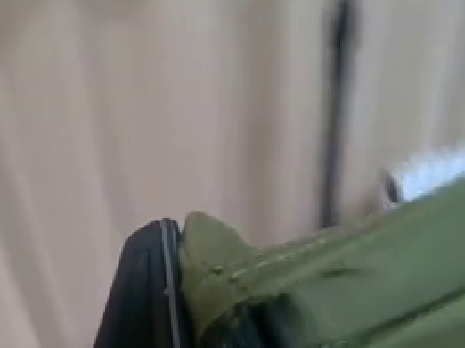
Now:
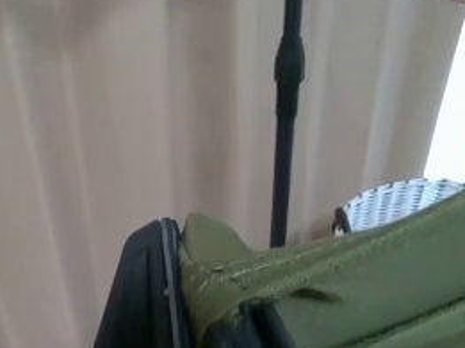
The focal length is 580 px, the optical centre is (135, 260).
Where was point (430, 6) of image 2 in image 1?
out of view
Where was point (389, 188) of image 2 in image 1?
[439, 154]
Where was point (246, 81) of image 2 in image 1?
[298, 50]
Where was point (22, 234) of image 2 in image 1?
[73, 201]
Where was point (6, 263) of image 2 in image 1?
[57, 229]
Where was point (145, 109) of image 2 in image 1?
[195, 78]
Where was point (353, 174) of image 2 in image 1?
[405, 147]
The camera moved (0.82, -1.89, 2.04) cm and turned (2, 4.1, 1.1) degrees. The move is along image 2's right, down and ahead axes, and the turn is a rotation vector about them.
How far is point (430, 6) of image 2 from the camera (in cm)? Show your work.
Same point in image 1: out of view, so can't triangulate
Estimated depth ≈ 111.6 cm
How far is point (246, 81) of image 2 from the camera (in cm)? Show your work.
Same point in image 1: (298, 50)
Lens distortion: small
Corrected for the turn = (298, 50) rotated by (-2, -4.1, -1.1) degrees = (249, 73)
Shift in y = 73 - 81 = -8 px, too small to triangulate
Estimated depth ≈ 97.0 cm
